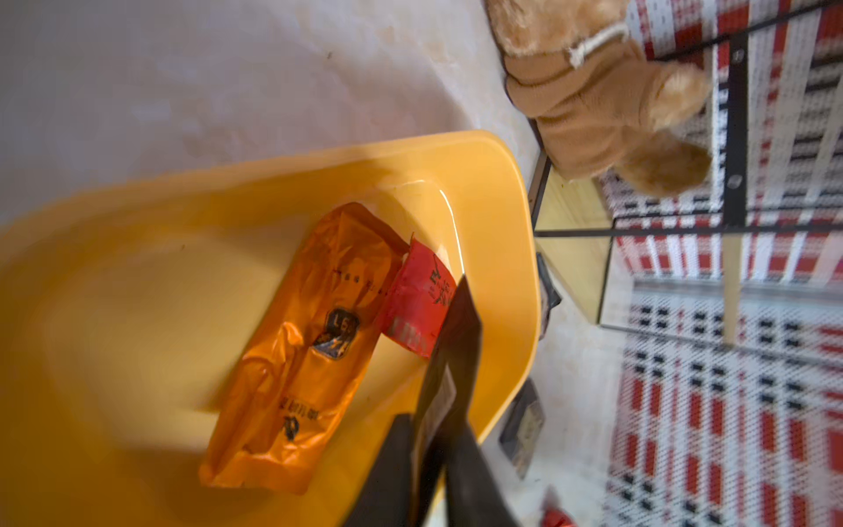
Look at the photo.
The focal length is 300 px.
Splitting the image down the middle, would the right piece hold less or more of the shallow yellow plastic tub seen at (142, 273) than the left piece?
less

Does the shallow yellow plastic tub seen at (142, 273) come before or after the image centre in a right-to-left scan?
after

